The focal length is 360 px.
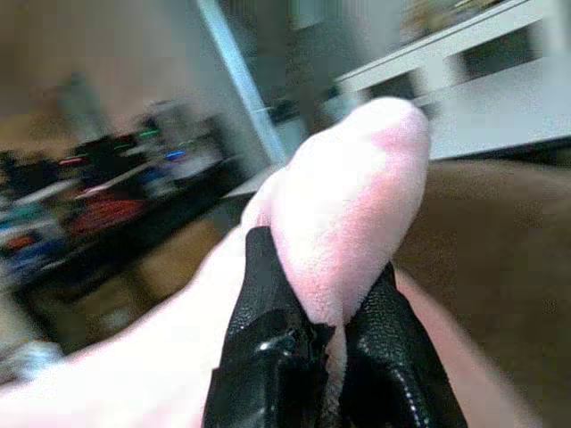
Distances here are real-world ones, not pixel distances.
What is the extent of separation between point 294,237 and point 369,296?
0.017 m

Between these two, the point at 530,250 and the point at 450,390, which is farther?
the point at 530,250

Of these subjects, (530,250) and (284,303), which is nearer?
(284,303)

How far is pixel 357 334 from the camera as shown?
61 millimetres

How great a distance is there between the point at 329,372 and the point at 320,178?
3.4 centimetres

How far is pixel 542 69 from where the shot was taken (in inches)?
34.85

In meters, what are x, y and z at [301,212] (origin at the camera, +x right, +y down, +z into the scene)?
(0.003, 0.000, 0.067)

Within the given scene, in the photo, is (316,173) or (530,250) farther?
(530,250)

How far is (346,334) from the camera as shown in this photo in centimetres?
6.3

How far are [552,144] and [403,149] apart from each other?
61.4 centimetres

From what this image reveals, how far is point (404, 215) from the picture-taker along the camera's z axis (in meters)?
0.067

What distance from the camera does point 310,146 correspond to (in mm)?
76

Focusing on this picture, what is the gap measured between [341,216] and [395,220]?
1.0 cm

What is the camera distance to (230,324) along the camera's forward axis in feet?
0.211

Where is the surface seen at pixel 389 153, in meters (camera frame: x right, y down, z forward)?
(0.019, -0.010, 0.066)

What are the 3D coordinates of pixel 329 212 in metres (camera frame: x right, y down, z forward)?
(0.008, 0.000, 0.064)

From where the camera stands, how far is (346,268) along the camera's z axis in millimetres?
62

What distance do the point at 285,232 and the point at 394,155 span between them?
0.024m

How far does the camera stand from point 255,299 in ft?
0.208

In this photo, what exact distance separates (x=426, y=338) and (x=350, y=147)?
0.037 meters

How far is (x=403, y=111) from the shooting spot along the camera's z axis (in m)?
0.068
